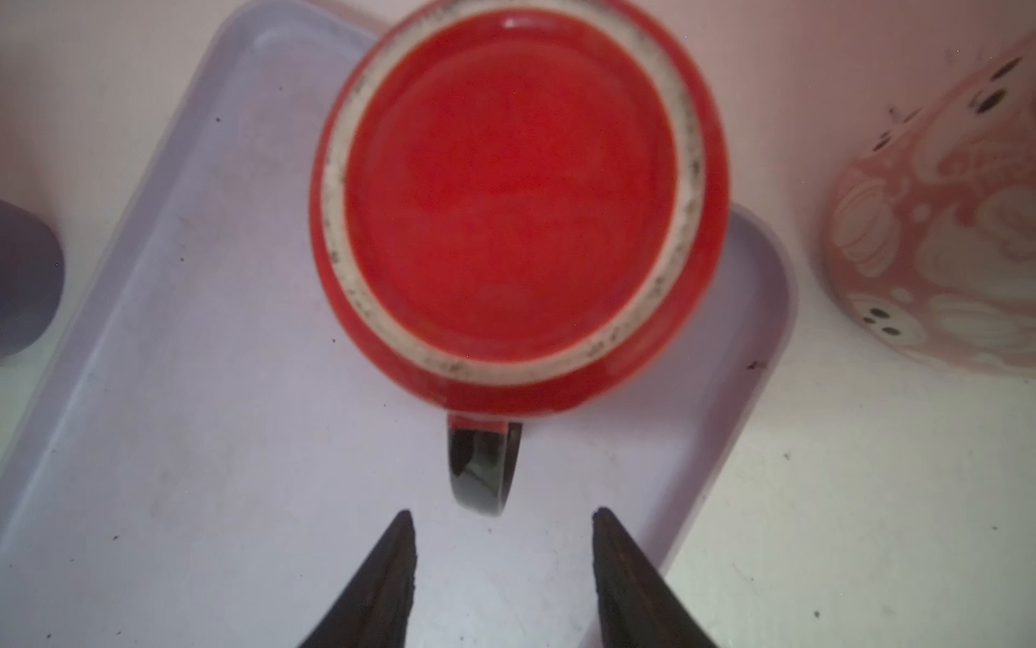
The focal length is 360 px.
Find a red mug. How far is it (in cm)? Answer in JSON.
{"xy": [519, 201], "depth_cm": 6.7}
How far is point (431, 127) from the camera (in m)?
0.07
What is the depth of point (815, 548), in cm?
13.0
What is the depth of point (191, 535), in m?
0.17
